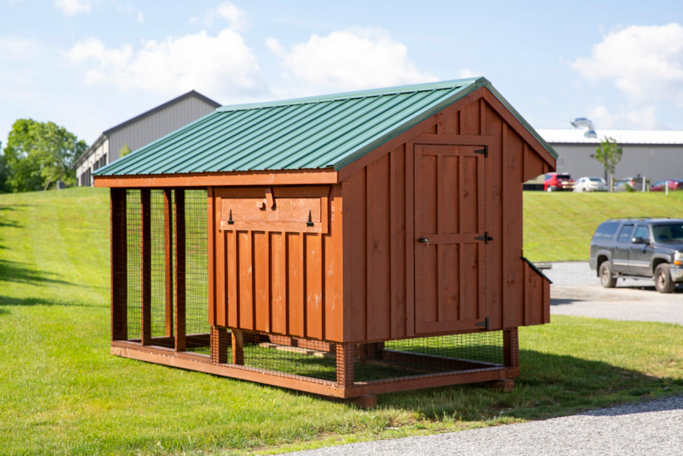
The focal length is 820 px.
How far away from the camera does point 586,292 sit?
21000mm

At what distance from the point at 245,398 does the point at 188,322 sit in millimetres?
7398

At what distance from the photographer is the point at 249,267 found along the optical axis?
30.1ft

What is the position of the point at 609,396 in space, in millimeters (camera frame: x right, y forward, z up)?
(2984, 9102, -1870)

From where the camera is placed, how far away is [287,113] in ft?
35.9

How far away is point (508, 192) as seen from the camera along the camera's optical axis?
9.43 metres

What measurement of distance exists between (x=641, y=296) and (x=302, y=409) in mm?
14172

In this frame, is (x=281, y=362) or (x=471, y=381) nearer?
(x=471, y=381)

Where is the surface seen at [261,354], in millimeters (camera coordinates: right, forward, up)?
(-1163, 11852, -1832)

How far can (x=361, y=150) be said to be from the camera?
806 cm

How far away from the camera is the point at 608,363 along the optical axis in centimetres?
1090

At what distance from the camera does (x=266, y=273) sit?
8961 mm

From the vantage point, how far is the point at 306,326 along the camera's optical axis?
8.48m

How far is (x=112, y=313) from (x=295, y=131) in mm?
3959

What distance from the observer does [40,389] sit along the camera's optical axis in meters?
9.03

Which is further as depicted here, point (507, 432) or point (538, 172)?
point (538, 172)

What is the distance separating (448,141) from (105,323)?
7.50 m

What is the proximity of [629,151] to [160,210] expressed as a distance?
4846 cm

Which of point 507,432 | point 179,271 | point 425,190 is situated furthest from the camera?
point 179,271

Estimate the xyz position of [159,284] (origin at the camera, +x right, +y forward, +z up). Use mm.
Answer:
(-5065, 22719, -1562)

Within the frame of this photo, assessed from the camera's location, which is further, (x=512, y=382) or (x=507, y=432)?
(x=512, y=382)

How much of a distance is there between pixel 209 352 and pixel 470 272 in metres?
4.48

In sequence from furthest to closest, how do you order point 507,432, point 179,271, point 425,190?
point 179,271 → point 425,190 → point 507,432
